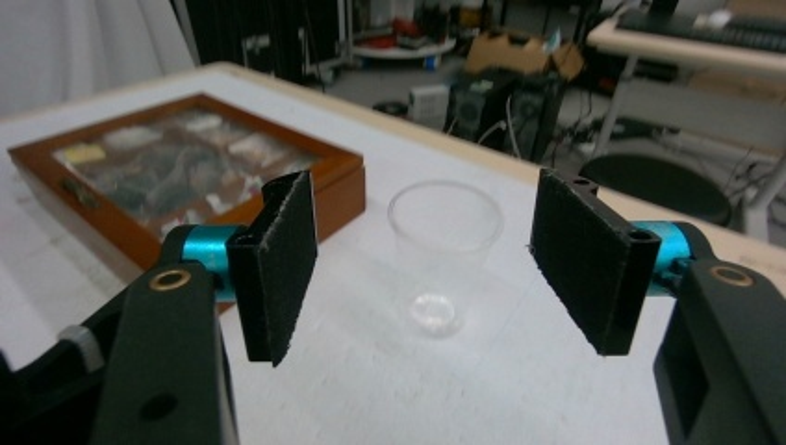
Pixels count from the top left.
How wide does the hand have to open to take the cup at (443, 214)? A rough figure will do. Reply in plain English. Answer: I'd estimate 6 cm.
